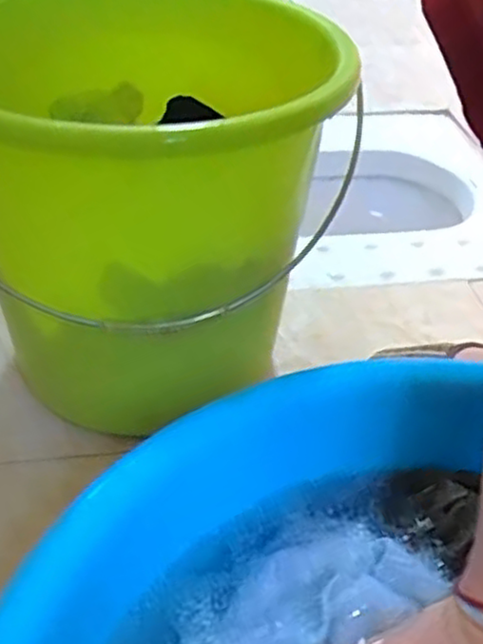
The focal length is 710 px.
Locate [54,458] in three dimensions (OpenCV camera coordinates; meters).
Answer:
(-0.155, 0.113, 0.587)

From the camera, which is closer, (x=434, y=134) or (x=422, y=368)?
(x=422, y=368)

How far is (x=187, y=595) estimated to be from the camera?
1.294ft

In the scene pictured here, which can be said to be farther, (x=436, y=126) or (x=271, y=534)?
(x=436, y=126)

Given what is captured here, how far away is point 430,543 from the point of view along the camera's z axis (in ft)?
1.40

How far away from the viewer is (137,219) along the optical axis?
432 mm

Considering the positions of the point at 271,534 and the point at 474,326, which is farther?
the point at 474,326

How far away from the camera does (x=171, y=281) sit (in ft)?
1.59

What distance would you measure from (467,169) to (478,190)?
0.671ft

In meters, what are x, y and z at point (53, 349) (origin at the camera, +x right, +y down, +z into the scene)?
(-0.140, 0.021, 0.528)

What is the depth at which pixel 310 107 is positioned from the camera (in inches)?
17.06

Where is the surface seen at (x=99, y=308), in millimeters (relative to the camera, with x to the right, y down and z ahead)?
(-97, -9, 483)

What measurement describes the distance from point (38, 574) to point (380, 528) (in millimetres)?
203

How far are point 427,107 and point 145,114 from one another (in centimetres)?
61.8

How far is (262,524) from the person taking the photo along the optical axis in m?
0.43

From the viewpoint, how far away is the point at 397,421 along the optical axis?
0.44m

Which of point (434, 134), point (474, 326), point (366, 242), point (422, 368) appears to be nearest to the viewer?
point (422, 368)

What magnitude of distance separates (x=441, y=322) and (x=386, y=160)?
0.33 metres

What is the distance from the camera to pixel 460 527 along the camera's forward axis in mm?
427

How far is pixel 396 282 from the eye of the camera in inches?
32.19

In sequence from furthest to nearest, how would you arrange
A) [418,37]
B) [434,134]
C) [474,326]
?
[418,37], [434,134], [474,326]

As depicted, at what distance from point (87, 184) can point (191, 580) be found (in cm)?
23.3

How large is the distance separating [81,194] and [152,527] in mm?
191
